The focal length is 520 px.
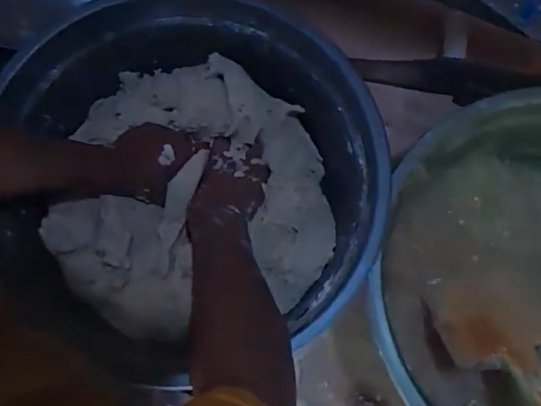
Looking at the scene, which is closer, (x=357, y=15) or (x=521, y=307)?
(x=521, y=307)

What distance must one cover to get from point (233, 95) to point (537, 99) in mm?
339

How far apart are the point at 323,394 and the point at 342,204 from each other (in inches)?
9.24

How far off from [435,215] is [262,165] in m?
0.221

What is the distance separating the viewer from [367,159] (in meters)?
0.547

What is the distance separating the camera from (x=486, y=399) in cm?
60.7

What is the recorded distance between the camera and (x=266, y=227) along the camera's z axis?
591 millimetres

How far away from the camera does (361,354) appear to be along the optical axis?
2.126 feet

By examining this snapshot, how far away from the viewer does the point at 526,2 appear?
0.826 metres

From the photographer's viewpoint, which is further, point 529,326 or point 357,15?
point 357,15

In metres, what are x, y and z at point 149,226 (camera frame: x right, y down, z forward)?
(-0.142, 0.028, 0.613)

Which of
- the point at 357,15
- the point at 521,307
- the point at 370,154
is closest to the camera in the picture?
the point at 370,154

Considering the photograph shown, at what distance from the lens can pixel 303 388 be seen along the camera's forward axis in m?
0.634

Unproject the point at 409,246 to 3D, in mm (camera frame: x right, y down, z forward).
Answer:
(170, 53, 638)

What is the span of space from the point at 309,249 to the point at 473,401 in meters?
0.254

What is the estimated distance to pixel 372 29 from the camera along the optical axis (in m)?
0.743

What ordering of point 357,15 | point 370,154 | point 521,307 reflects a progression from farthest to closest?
point 357,15
point 521,307
point 370,154

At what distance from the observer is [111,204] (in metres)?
0.587

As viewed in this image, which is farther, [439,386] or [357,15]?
[357,15]

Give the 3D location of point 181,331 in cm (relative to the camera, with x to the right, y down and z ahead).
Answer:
(-9.8, 14.1, 57.3)

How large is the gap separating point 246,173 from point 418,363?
29.1 cm

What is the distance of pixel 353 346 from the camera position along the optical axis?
2.127 feet

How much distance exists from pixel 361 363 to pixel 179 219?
0.942ft
